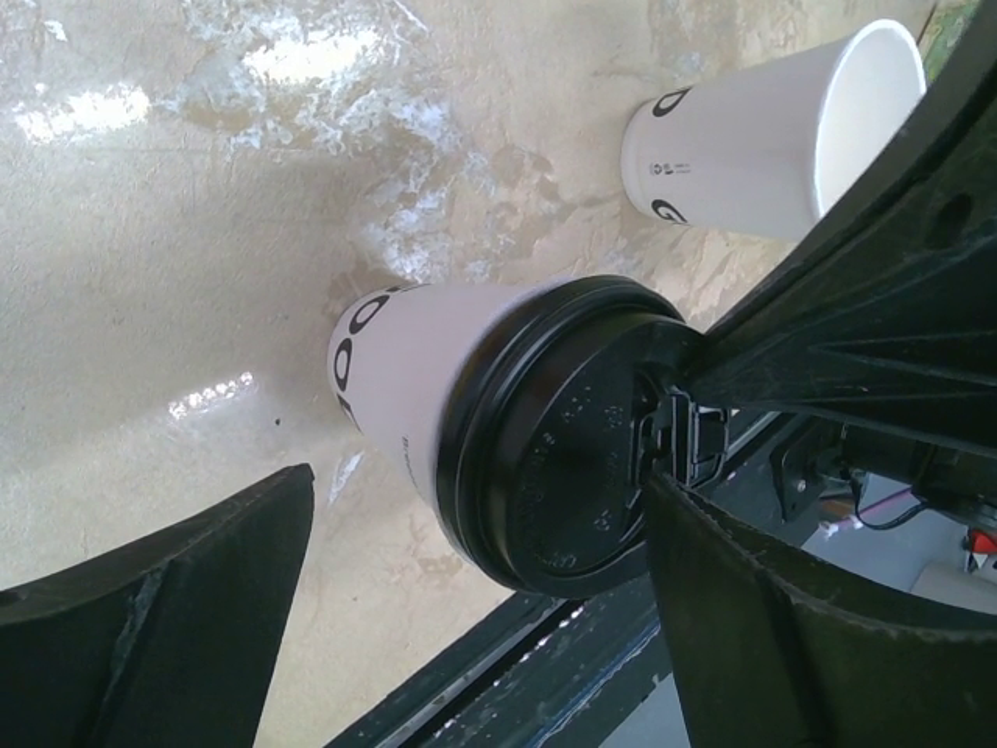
The remaining forward travel before the fingers are even with the white paper cup at (750, 151) is 15 centimetres.
